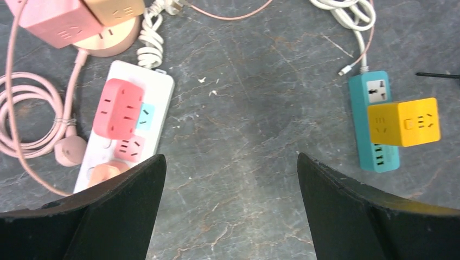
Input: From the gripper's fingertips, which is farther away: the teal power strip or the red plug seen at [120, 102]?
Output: teal power strip
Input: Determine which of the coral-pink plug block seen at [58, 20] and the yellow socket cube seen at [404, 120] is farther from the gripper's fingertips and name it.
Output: yellow socket cube
